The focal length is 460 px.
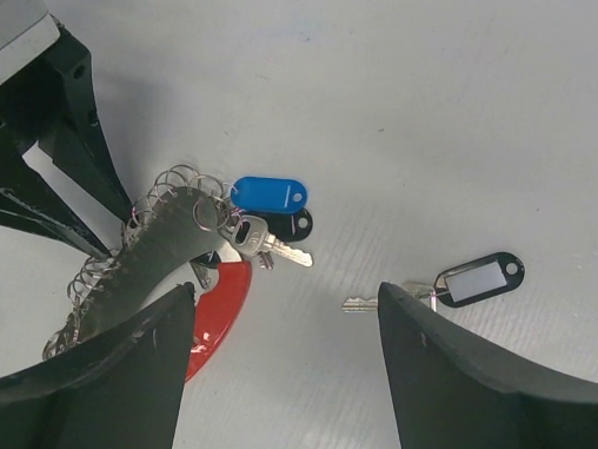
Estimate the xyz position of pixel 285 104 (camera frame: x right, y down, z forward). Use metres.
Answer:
(-0.009, -0.076, 0.293)

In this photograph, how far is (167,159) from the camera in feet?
1.005

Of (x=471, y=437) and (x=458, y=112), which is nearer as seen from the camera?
(x=471, y=437)

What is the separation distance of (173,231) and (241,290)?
6.1cm

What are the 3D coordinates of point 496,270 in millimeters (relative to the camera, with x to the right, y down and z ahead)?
(108, 25, 251)

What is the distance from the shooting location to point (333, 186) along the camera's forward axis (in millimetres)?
279

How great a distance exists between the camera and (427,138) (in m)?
0.270

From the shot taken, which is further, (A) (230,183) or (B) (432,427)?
(A) (230,183)

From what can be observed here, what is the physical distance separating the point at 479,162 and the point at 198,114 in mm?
179

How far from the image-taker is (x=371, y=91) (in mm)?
282

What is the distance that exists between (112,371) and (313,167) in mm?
216

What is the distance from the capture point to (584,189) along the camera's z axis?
24.8 cm

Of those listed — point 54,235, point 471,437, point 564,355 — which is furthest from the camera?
point 54,235

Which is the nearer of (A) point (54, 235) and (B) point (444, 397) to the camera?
(B) point (444, 397)

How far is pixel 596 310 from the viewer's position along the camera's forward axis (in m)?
0.238

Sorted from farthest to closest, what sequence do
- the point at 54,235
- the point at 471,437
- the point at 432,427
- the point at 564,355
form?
the point at 54,235 > the point at 564,355 > the point at 432,427 > the point at 471,437

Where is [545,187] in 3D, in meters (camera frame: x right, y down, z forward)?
(0.134, -0.020, 0.252)

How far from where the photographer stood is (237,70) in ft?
0.998

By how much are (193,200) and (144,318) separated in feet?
0.637

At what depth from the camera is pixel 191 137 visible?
0.305 m

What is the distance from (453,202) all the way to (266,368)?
0.146 meters

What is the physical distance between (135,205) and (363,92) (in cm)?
16.5

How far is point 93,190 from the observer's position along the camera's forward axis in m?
0.286
